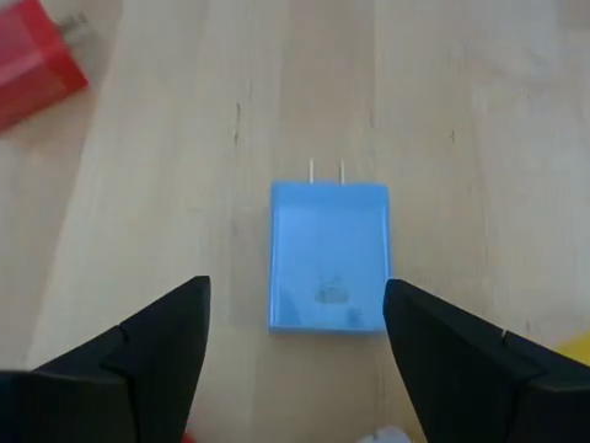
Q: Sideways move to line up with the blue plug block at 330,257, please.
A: It comes to 1.6 centimeters to the right.
